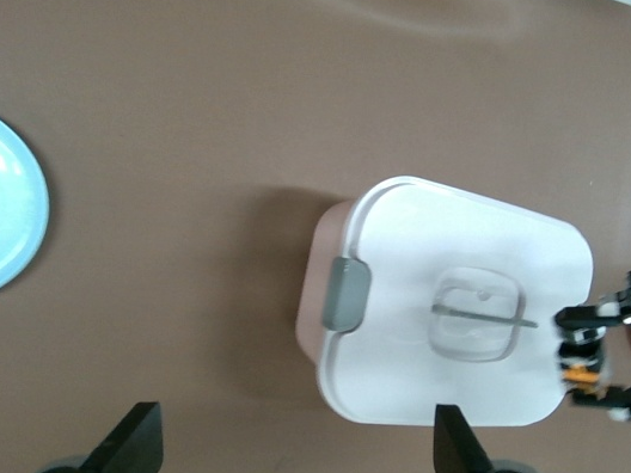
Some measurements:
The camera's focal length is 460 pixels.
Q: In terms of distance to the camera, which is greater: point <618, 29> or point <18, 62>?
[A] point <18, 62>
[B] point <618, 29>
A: B
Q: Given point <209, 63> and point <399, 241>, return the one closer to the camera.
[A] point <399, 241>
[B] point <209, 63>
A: A
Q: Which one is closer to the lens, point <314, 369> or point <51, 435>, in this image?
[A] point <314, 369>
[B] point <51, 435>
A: B
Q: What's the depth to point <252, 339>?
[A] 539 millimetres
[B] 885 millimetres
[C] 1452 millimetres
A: A
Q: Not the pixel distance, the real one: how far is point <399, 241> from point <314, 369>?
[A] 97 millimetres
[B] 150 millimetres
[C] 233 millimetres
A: C
